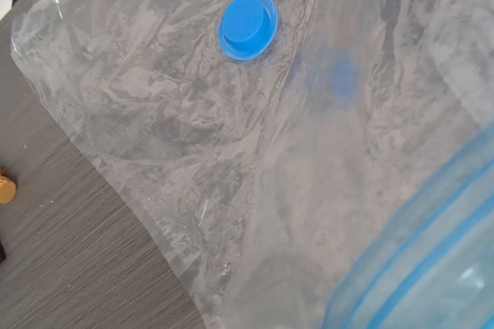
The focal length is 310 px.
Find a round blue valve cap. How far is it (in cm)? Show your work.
Position in the image: (246, 29)
Edges: (223, 14), (272, 38)
Size in pixels = √((272 − 223)² + (38 − 14)²) = 55 px
Physical size ≈ 4.4 cm
Depth = focal length × physical size / size in pixels = 310 × 4.4 / 55 = 24.8 cm
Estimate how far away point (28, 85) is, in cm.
34.3
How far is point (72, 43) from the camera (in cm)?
32.0
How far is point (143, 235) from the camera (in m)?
0.274
